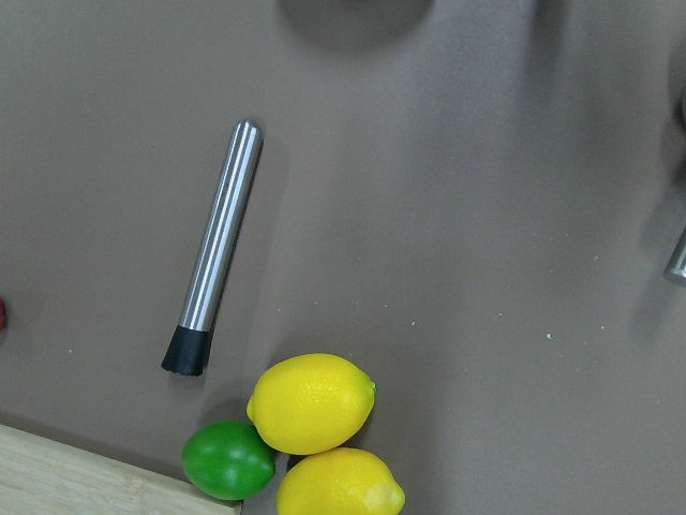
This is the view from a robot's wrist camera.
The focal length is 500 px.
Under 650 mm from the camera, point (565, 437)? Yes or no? yes
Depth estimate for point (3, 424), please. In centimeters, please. about 43.4 cm
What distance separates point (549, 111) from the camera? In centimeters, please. about 37.6 cm
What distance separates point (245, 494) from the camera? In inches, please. about 13.9 in
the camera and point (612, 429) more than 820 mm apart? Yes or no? no
